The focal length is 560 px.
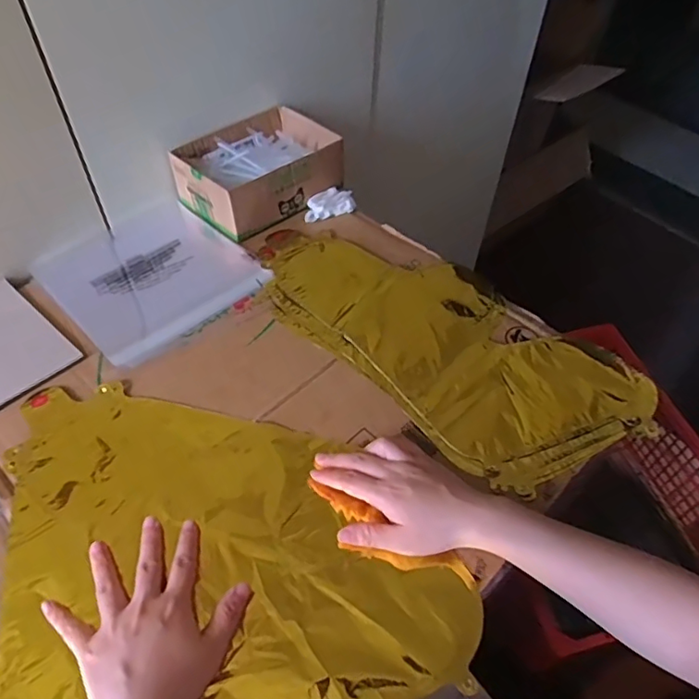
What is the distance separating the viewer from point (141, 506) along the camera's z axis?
0.47 metres

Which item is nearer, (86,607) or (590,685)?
(86,607)

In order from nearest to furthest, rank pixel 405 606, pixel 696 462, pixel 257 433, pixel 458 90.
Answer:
pixel 405 606
pixel 257 433
pixel 696 462
pixel 458 90

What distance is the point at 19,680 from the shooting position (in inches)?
14.93

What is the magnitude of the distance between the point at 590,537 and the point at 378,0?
2.481 ft

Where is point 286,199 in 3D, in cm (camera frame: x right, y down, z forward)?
(-7.9, -18.6, 71.1)

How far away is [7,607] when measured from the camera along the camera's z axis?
408 mm

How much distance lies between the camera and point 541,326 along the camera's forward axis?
62.7cm

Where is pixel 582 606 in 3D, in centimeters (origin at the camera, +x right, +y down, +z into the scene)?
(18.2, 20.1, 42.6)

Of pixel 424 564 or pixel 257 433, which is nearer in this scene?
pixel 424 564

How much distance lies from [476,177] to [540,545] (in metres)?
1.27

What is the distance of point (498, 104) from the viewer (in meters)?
1.34

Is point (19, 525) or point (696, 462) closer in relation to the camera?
point (19, 525)

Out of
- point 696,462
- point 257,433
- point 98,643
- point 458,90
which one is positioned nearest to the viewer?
point 98,643

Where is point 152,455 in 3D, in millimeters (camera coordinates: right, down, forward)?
(-177, 95, 496)

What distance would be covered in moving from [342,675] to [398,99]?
1.42 m

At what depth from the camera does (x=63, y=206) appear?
65.0cm

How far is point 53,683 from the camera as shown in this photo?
1.249 ft

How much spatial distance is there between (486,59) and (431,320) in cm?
97.4

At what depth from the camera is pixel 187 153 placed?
714 mm

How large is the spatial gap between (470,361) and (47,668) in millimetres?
447

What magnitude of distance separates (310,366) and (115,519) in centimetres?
22.5

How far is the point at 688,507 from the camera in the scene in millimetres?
899
